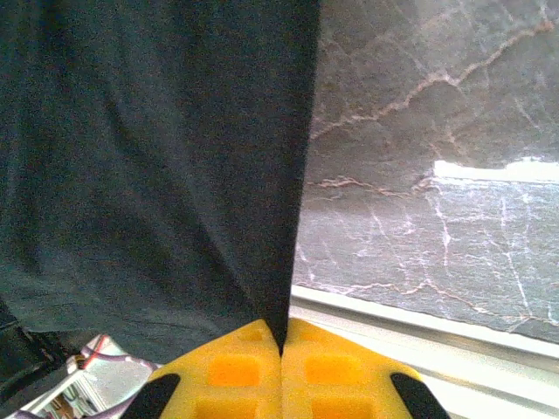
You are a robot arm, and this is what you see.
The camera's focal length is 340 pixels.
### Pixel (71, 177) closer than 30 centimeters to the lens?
Yes

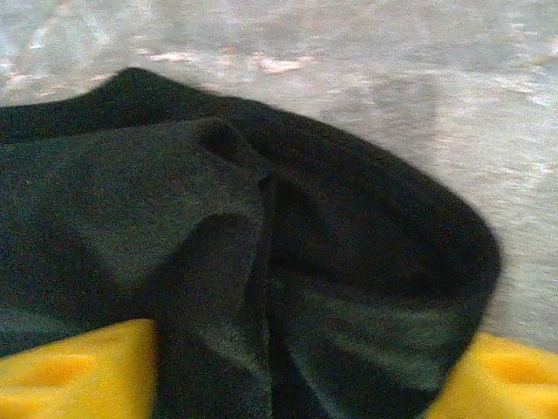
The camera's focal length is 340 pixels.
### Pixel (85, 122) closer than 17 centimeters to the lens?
Yes

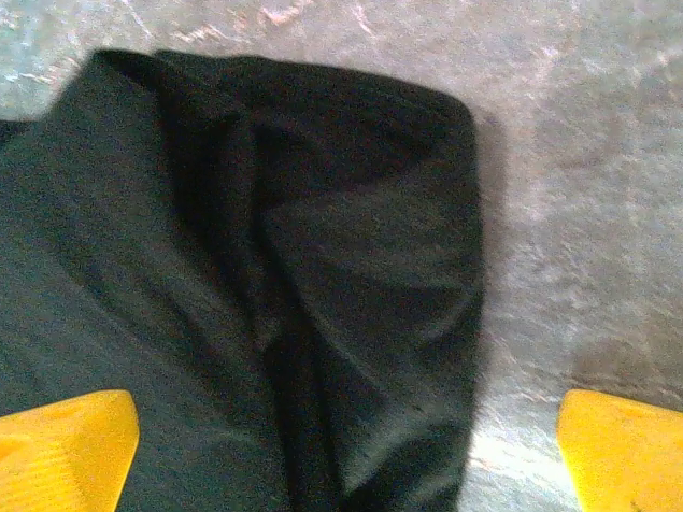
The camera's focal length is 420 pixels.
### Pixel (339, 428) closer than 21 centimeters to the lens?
Yes

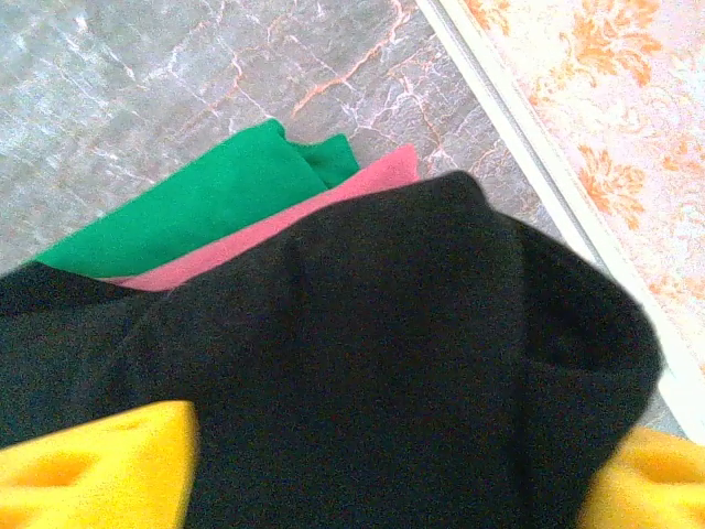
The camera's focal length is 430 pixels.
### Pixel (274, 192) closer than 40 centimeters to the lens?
Yes

